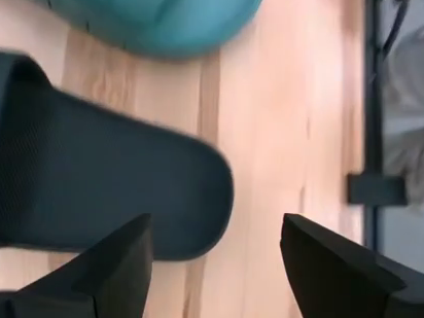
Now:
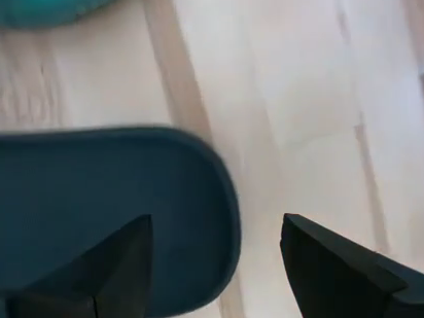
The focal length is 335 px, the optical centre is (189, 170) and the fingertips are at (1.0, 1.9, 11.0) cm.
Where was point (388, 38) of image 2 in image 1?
[329, 144]
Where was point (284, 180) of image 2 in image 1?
[252, 208]
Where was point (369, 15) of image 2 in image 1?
[323, 127]
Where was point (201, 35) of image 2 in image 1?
[229, 99]
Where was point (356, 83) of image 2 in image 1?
[306, 163]
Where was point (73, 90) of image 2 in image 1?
[141, 99]
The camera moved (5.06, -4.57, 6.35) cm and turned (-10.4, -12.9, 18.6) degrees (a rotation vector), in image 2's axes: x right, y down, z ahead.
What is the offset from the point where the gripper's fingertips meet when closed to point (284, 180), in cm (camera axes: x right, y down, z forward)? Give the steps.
Same point in image 1: (252, 208)
Lens distortion: small
With the camera's turn undone = (252, 208) rotated by (10.4, 12.9, -18.6) degrees = (334, 112)
Parallax in y = 112 − 180 = -68 px
Pixels from centre = 112 − 170 = -58 px
Depth = (focal length × move down − pixels from centre × move ahead) / parallax = (335 × (-4.57) − (-58) × 6.35) / (-68) = (-1530.95 − (-368.3)) / (-68) = -1162.65 / (-68) = 17.1 cm
Right of the camera = (x − centre x) × depth / focal length = (284 − 189) × 17.1 / 335 = 4.8 cm
Down from the camera = (y − centre y) × depth / focal length = (180 − 170) × 17.1 / 335 = 0.5 cm
Offset = (right, down, depth) − fingertips = (4.8, 0.5, 17.1) − (1.0, 1.9, 11.0) = (3.8, -1.4, 6.1) cm
Would closing now pinch that exact spot? no
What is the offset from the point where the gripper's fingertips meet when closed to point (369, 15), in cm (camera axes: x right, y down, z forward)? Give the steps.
Same point in image 1: (323, 127)
Lens distortion: small
With the camera's turn undone = (323, 127) rotated by (10.4, 12.9, -18.6) degrees = (394, -9)
Parallax in x = 394 − 369 = 25 px
Pixels from centre = 394 − 189 = 205 px
Depth = (focal length × move right − pixels from centre × move ahead) / parallax = (335 × 5.06 − 205 × 6.35) / 25 = (1695.1 − 1301.75) / 25 = 393.35 / 25 = 15.7 cm
Right of the camera ≈ 8.6 cm
Down from the camera ≈ -7.4 cm
Offset = (right, down, depth) − fingertips = (8.6, -7.4, 15.7) − (1.0, 1.9, 11.0) = (7.6, -9.3, 4.7) cm
Would closing now pinch that exact spot? no
